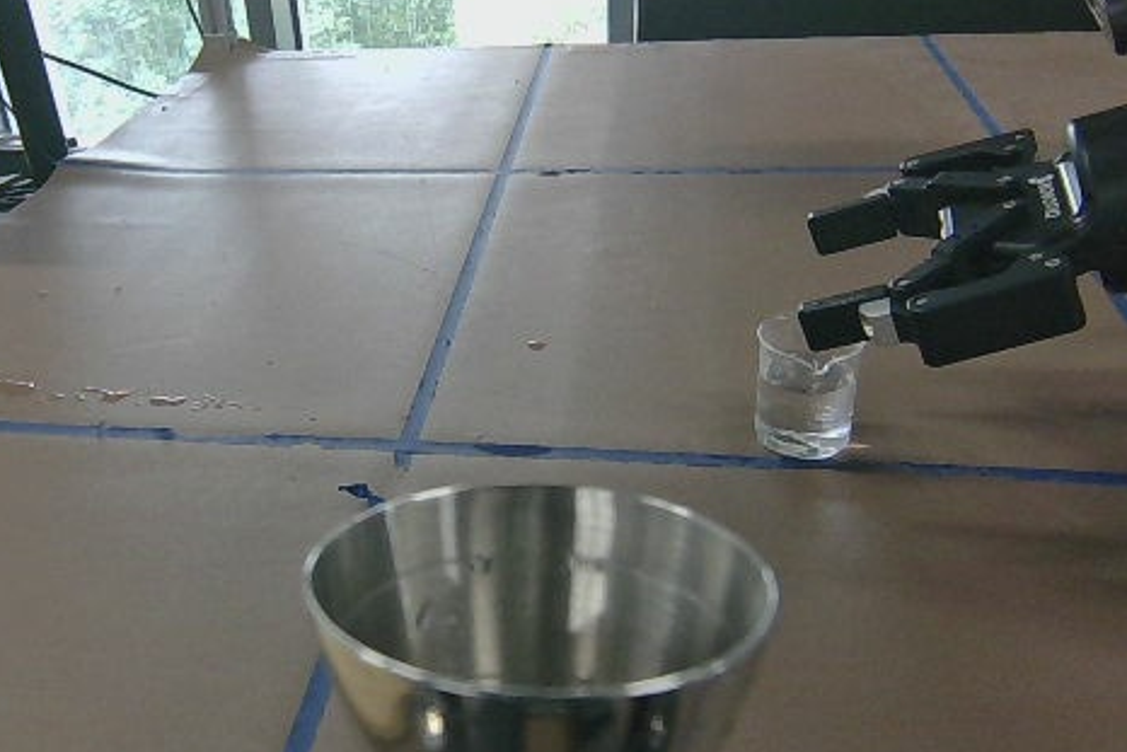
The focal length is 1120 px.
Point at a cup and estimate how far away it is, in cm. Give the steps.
Position in the image: (804, 419)
Endpoints: (758, 385), (857, 388)
Size in the image = √((857 - 758)² + (388 - 385)²) = 99 px
Physical size ≈ 4.6 cm
Distance from the camera = focal length · physical size / size in the image = 1120 · 4.6 / 99 = 52.0 cm
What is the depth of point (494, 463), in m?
0.57
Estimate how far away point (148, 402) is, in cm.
64.6
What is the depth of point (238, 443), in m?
0.60
